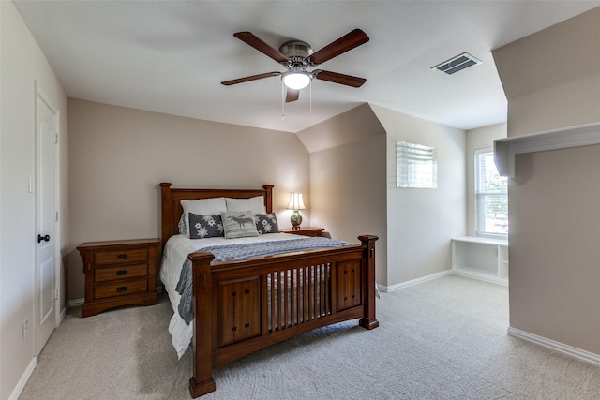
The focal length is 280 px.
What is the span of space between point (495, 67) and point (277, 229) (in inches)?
119

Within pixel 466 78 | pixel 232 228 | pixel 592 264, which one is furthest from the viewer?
pixel 232 228

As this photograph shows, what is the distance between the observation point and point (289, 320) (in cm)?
226

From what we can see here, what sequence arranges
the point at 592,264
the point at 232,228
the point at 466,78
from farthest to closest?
the point at 232,228 → the point at 466,78 → the point at 592,264

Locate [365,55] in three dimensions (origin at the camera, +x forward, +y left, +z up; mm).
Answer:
(2338, -547, 1212)

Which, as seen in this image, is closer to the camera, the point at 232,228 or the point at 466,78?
the point at 466,78

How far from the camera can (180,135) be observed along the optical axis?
395 cm

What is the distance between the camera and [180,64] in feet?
8.07

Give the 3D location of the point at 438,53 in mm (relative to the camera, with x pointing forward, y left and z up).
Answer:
(2312, -1148, 1215)

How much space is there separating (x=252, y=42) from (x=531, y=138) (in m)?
2.32

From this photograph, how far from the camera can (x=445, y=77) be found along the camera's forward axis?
9.06 ft

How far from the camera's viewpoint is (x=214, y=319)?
1877 mm

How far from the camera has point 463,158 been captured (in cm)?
476

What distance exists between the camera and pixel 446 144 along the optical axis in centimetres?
449

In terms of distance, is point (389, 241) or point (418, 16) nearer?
point (418, 16)

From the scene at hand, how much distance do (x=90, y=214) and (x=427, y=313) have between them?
4.07m

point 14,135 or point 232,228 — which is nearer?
point 14,135

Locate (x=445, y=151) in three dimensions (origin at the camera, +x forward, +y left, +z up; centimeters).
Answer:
(448, -234, 78)

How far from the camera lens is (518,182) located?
2494 mm

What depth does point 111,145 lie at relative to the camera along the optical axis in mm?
3512

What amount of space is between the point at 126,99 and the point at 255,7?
240cm

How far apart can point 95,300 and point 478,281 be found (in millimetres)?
4998

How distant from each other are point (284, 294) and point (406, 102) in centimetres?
275
